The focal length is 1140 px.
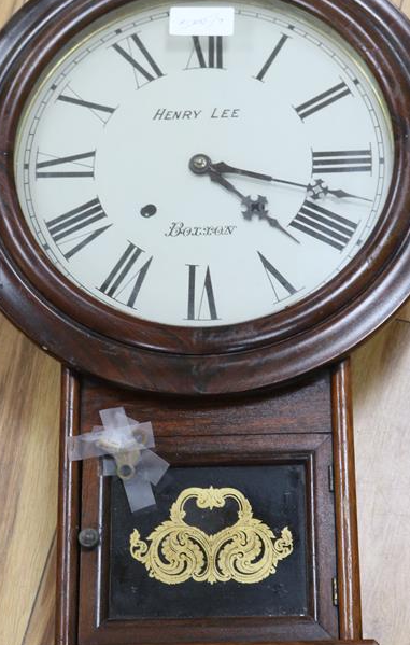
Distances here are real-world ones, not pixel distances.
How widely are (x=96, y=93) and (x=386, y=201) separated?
0.35 metres

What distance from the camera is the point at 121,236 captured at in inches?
48.2

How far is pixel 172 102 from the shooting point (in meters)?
1.27

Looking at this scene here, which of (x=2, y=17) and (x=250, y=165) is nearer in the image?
(x=250, y=165)

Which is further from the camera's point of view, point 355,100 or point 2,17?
point 2,17

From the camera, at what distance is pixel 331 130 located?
124cm

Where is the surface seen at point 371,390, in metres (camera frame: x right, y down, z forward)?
(0.19, 0.08, 1.31)

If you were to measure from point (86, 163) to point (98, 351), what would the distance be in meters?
0.23

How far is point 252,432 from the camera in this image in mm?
1161

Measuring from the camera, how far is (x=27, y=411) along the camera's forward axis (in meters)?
1.34

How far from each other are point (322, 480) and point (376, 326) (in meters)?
0.17

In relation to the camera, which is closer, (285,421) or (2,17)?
(285,421)

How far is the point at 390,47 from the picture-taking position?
126cm

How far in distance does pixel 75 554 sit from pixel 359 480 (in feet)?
1.12

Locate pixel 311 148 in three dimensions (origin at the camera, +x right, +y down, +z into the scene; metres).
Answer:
(0.12, -0.19, 1.24)

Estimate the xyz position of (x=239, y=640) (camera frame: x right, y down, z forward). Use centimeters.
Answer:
(3, 31, 110)

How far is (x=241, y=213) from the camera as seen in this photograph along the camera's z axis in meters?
1.23

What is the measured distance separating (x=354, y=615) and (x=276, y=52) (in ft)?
2.03

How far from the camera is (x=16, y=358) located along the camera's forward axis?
53.5 inches

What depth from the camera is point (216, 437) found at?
116 centimetres

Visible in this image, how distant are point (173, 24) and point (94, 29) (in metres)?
0.09
